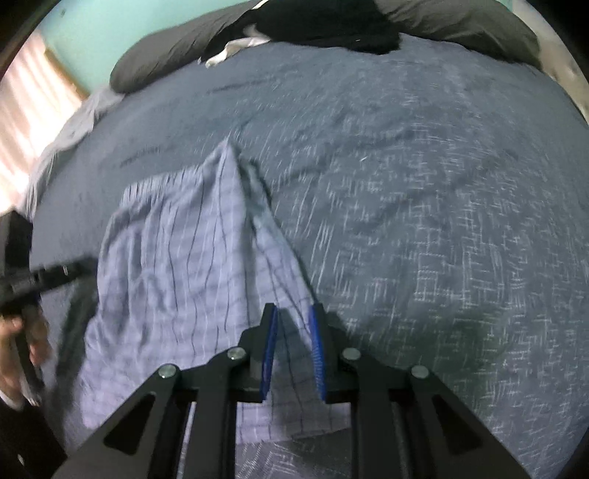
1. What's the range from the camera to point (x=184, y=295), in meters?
The distance from the camera to point (x=184, y=295) is 0.146 meters.
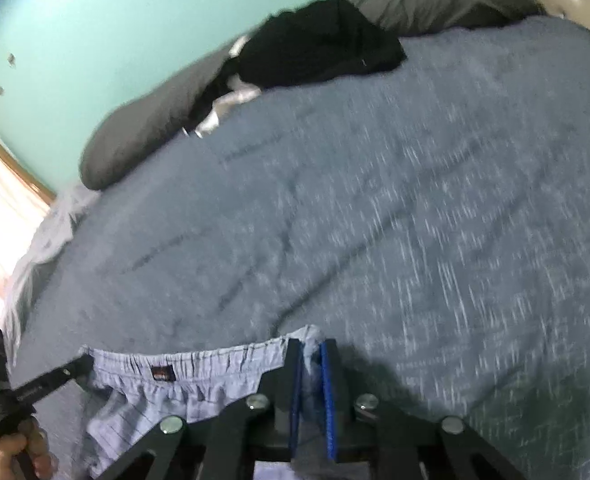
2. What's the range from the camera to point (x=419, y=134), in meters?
The distance from the camera to point (x=419, y=134) is 0.261 meters.
